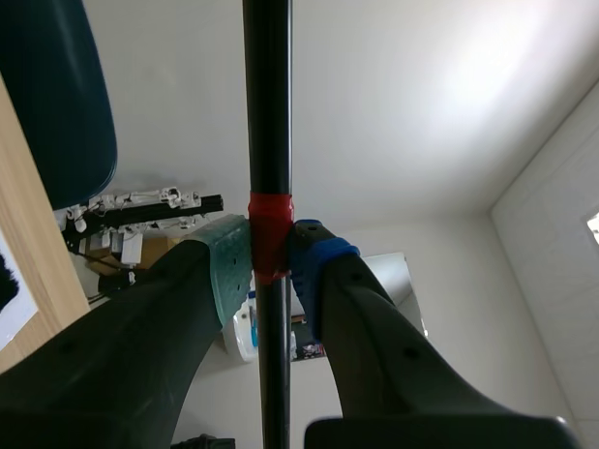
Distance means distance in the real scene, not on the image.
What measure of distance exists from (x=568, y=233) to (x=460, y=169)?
0.655 meters

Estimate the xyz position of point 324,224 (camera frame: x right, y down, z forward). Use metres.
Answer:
(0.169, 0.003, 2.542)

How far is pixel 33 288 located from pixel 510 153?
7.424 ft

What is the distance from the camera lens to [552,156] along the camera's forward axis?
201.0 centimetres

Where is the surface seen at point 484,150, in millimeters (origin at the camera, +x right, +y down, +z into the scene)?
(1004, -403, 2025)

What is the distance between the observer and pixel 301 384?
7.679 ft

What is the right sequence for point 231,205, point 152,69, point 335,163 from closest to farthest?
point 152,69, point 335,163, point 231,205

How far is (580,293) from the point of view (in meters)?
1.966

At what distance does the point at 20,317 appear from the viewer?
1.084ft

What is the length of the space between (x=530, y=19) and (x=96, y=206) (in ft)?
6.473

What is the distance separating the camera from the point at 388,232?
2.688 meters

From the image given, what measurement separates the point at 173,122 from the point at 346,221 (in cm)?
137.1

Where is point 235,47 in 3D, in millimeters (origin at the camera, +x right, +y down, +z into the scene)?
(-214, -594, 1263)

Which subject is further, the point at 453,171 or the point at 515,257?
the point at 515,257

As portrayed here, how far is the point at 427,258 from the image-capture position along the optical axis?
262.3 cm

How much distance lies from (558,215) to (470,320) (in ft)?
2.827

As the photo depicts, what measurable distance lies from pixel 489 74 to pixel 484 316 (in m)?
1.604

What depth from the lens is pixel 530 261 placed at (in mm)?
2345

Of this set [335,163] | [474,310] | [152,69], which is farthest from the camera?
[474,310]

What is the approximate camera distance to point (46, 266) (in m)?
0.501

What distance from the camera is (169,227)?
2232 mm

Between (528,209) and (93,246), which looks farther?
(528,209)
